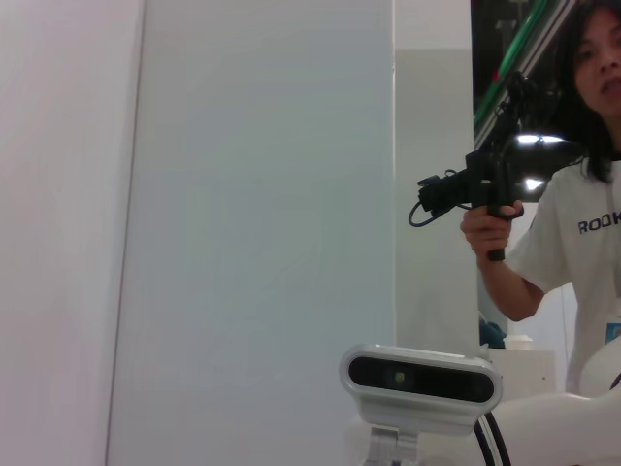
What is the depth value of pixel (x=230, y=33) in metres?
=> 0.903 m
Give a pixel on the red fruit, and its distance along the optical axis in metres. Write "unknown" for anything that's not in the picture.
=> unknown
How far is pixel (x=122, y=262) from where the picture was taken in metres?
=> 0.846 m
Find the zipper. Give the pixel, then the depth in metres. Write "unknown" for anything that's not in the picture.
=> unknown
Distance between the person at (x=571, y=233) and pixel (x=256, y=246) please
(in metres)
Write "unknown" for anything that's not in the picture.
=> 0.521 m
